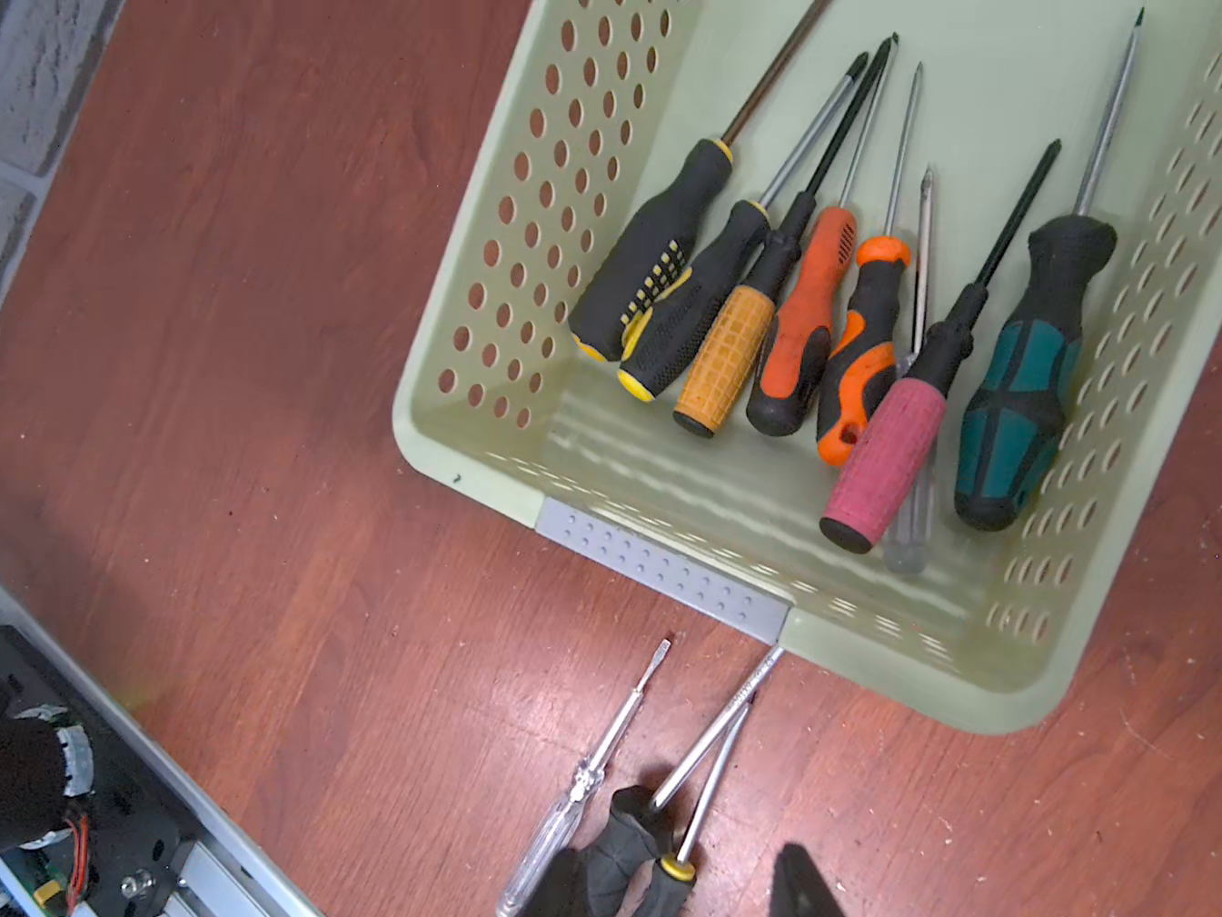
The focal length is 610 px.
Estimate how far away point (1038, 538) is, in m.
0.190
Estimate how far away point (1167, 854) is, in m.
0.205
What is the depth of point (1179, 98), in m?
0.216
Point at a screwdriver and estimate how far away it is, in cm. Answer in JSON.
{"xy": [1013, 422], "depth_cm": 19.9}
